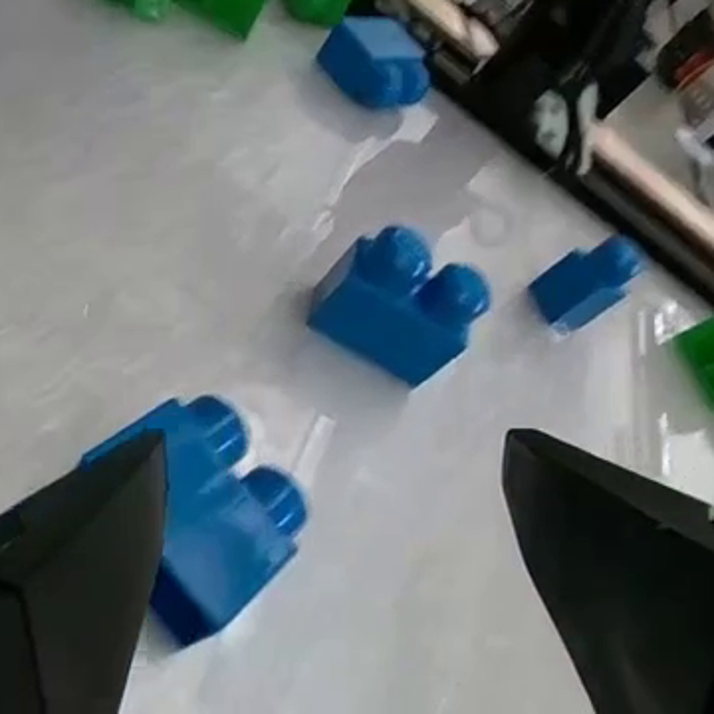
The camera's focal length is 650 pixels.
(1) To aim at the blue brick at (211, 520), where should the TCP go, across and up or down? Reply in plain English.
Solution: Roughly 1.1 inches left and 2.4 inches down.
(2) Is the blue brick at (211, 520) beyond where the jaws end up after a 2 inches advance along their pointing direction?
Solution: Yep
